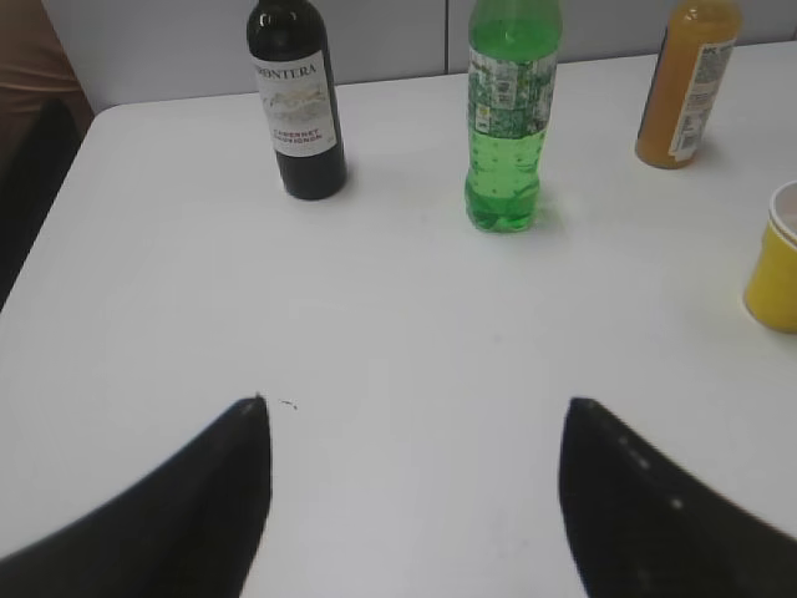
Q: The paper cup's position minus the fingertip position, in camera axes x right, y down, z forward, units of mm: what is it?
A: (237, -21, 282)
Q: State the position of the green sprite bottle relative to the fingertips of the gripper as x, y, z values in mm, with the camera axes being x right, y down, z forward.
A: (65, -179, 245)
